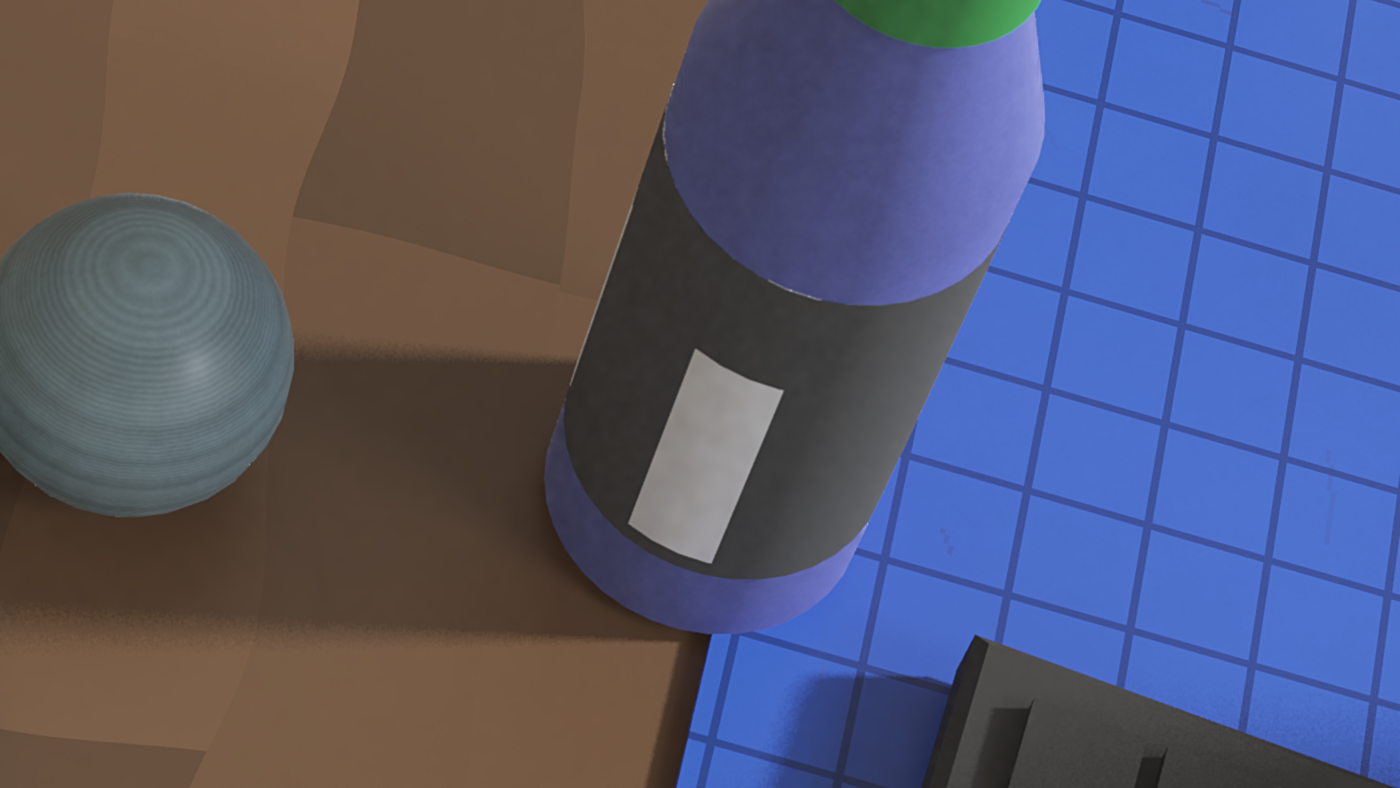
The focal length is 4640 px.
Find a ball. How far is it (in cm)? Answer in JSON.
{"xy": [138, 355], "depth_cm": 59.3}
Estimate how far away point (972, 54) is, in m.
0.540
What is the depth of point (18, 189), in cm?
65.1
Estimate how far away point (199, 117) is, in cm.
66.4
